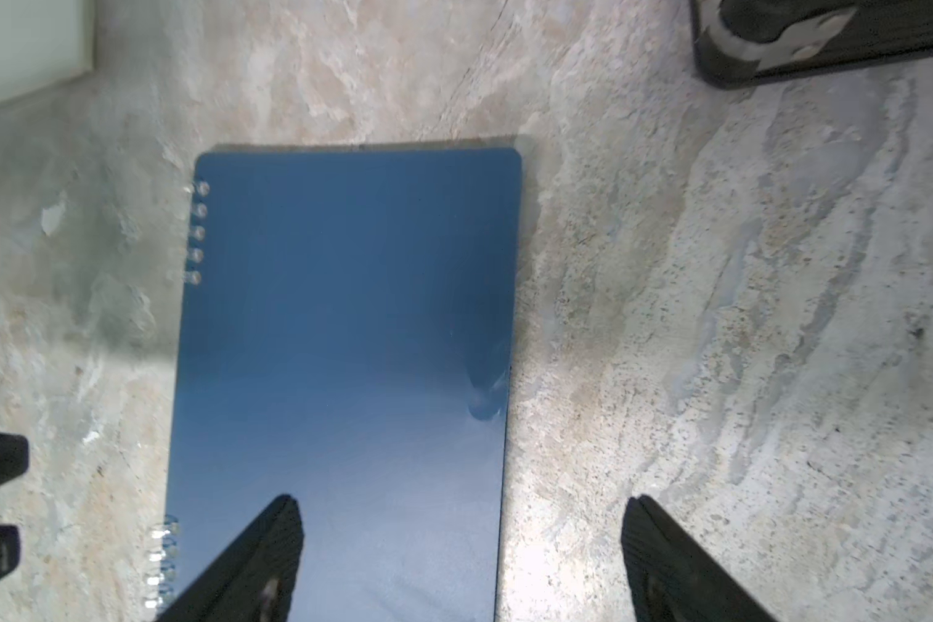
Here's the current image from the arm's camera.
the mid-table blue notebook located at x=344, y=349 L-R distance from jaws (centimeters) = left by 4.9
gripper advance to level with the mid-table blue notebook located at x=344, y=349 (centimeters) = 8.9
